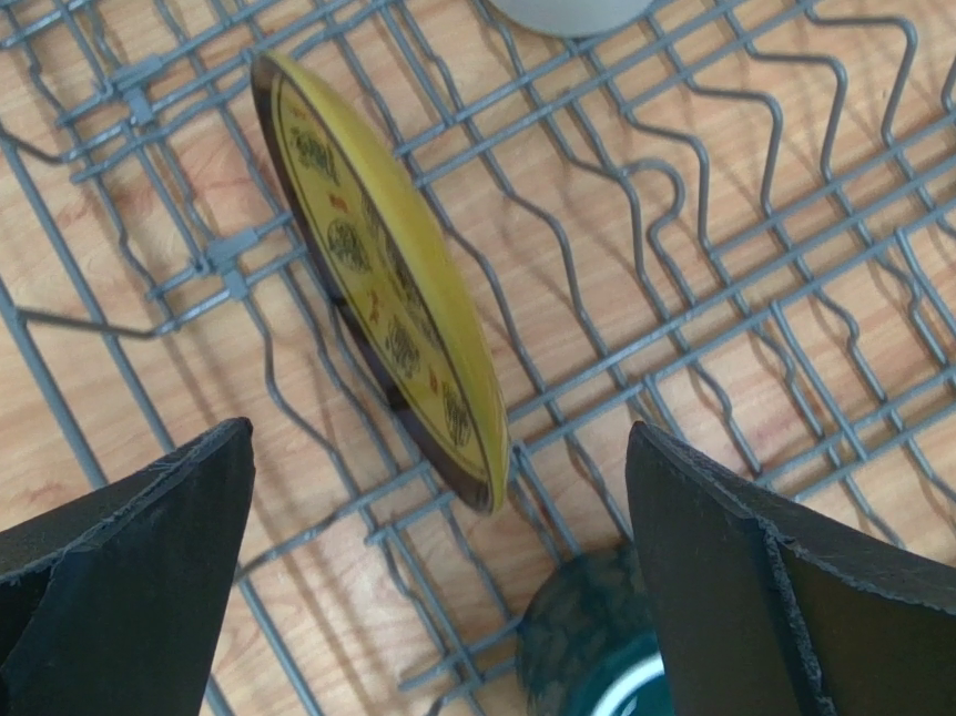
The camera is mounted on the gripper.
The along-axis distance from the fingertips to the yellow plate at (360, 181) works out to 5 centimeters.
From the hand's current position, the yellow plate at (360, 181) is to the left.
